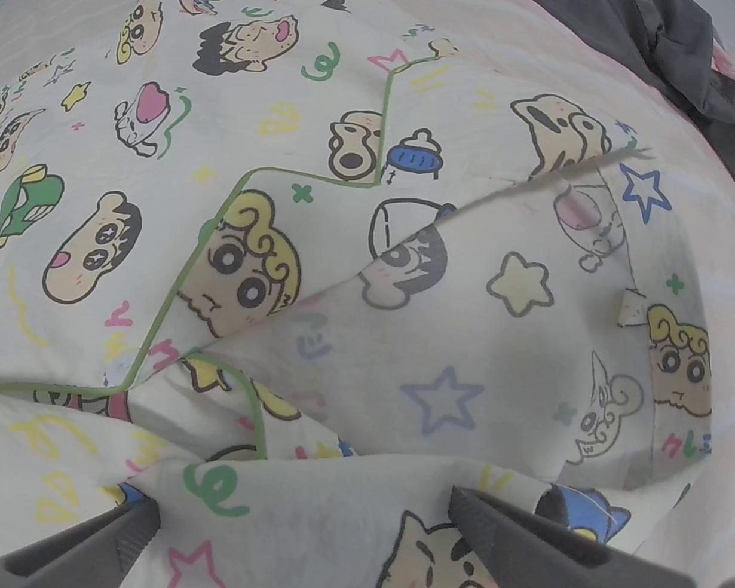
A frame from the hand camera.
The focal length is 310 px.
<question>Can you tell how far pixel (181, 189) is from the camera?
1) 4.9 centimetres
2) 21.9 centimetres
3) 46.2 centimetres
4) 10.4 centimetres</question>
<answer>4</answer>
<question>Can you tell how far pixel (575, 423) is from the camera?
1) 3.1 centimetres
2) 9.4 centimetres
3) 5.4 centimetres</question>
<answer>2</answer>
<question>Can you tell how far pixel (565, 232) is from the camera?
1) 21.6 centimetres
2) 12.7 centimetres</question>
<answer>2</answer>
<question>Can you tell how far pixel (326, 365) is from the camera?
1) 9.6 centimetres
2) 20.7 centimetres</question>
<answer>1</answer>
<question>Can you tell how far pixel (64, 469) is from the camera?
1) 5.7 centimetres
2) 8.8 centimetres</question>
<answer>1</answer>
